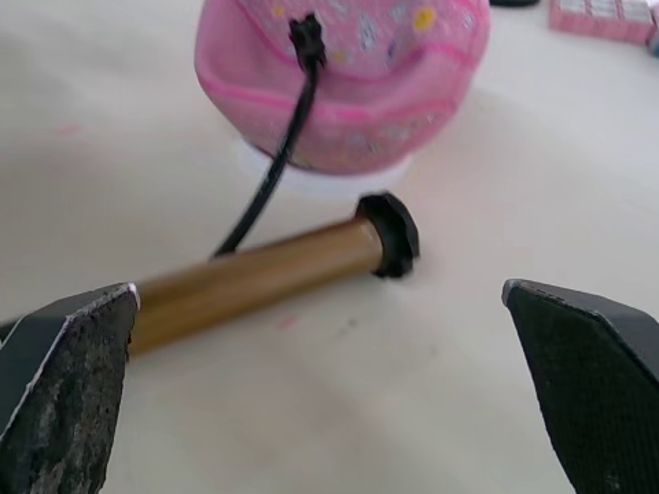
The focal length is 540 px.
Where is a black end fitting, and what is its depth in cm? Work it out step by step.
Location: (385, 210)
Endpoints: (379, 194), (403, 274)
Apparent size = sqrt((403 - 379)**2 + (274 - 194)**2) = 84 px
Real size ~ 4.1 cm
Depth = focal length * real size / apparent size = 540 * 4.1 / 84 = 26.4 cm
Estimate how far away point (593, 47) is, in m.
0.513
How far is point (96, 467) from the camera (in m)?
0.079
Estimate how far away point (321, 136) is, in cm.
27.6
